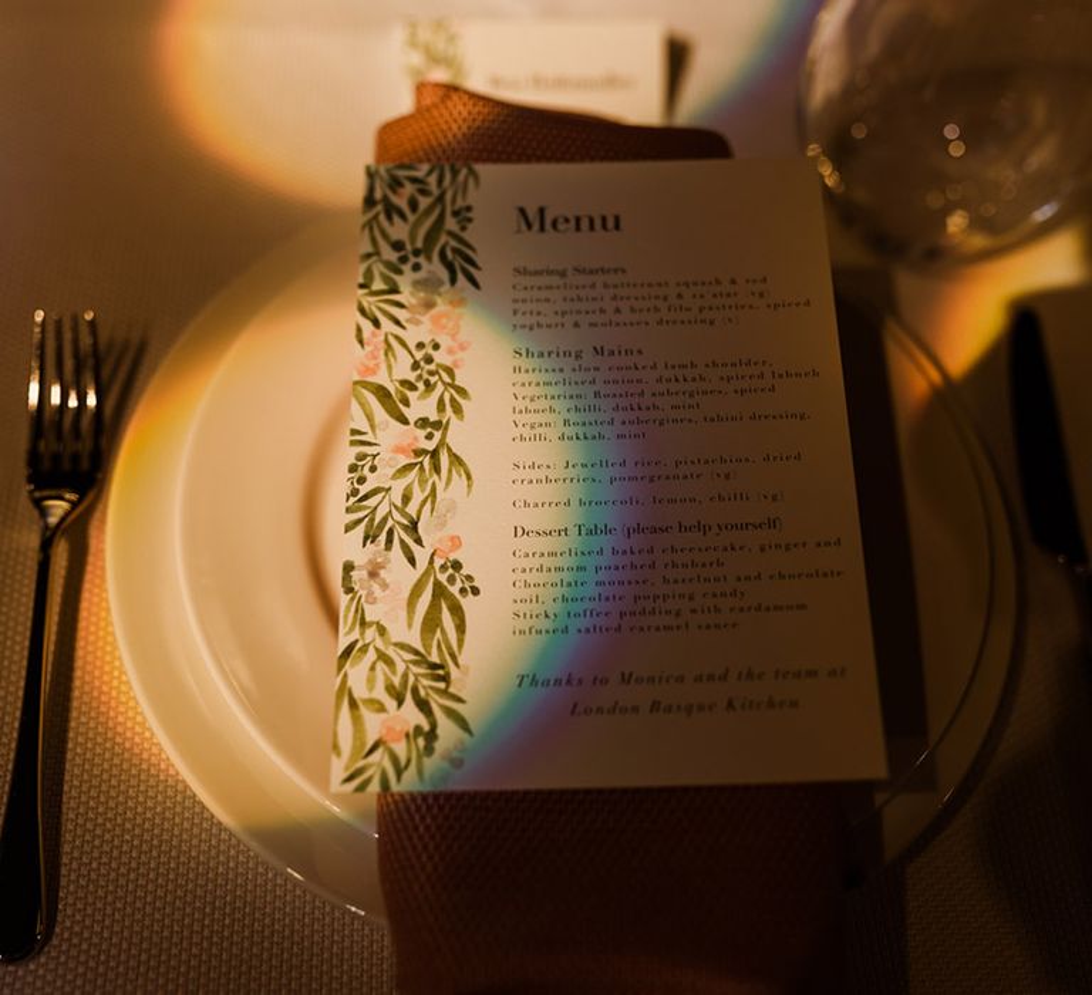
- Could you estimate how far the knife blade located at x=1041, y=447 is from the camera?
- Around 16.3in.
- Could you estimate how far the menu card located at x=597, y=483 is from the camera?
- Around 13.6in.
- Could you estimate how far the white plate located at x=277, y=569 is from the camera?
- Around 14.8in.
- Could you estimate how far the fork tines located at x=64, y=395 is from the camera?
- Around 16.3in.
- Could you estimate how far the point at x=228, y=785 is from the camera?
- Around 14.1in.
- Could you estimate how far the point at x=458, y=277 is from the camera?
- Around 14.6in.
